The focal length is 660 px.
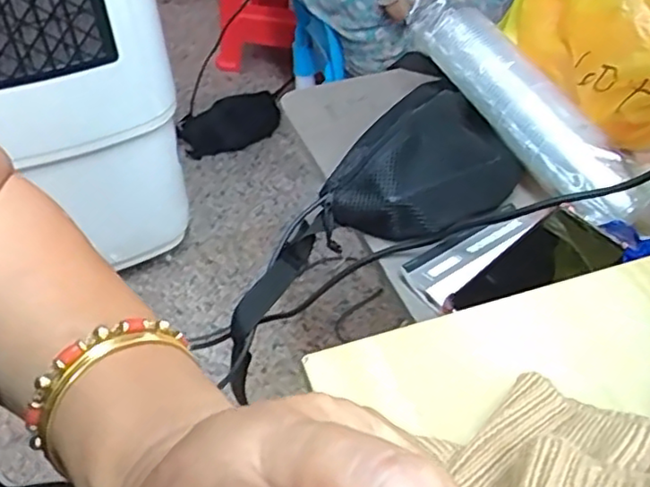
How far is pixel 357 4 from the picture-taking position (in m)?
1.192

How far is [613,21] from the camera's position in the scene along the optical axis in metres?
0.560

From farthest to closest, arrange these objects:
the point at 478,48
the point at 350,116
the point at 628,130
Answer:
the point at 350,116, the point at 478,48, the point at 628,130

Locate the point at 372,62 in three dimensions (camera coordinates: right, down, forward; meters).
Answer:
(0.095, -0.359, 1.298)

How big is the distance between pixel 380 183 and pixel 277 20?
4.352 feet

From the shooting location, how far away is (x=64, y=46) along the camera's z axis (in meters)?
0.931

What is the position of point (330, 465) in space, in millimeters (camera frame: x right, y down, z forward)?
(1, 39, 119)

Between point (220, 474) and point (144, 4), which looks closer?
point (220, 474)

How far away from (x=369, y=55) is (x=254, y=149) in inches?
16.37

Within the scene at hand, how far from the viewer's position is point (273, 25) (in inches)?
70.04

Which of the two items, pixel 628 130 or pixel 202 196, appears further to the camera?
pixel 202 196

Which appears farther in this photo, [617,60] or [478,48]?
[478,48]

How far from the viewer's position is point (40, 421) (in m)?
0.237

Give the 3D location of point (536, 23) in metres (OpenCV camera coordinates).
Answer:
(0.214, -0.222, 0.655)

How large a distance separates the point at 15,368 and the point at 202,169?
4.285ft

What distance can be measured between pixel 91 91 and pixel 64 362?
2.764ft

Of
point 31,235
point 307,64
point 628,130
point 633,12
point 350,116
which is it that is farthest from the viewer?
point 307,64

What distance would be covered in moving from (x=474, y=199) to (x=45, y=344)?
0.440 metres

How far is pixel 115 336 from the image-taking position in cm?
24.6

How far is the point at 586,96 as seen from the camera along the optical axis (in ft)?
1.937

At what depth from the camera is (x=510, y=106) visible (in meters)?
0.605

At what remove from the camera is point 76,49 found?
3.080 ft

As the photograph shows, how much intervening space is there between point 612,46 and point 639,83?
0.055 meters
